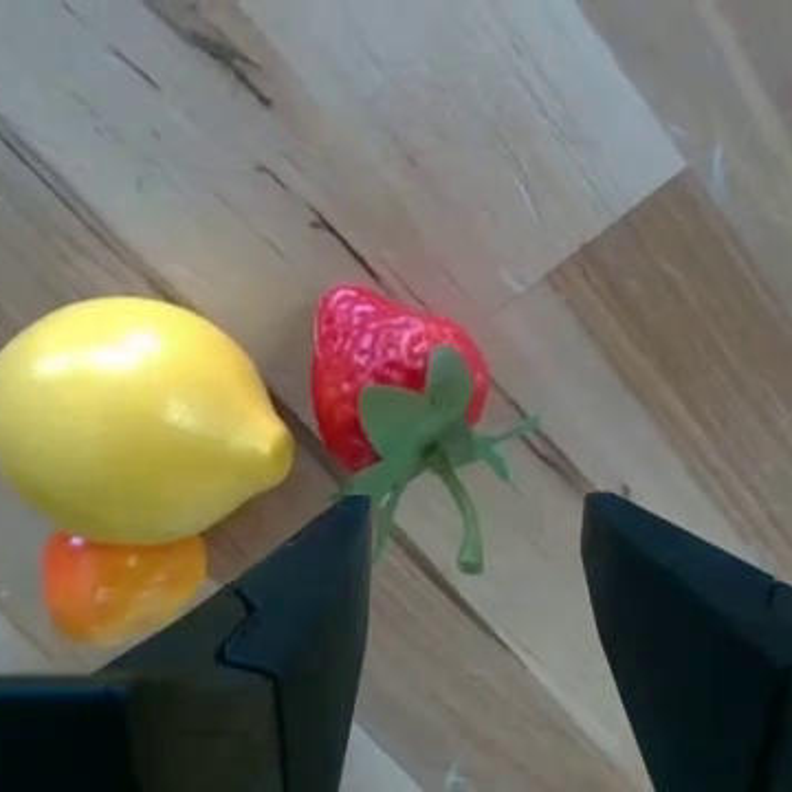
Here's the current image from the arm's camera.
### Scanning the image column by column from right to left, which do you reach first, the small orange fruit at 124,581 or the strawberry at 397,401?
the strawberry

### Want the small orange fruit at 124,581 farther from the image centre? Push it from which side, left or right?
right

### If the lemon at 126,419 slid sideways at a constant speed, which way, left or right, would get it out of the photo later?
right

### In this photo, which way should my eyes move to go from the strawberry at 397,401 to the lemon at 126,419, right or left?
left

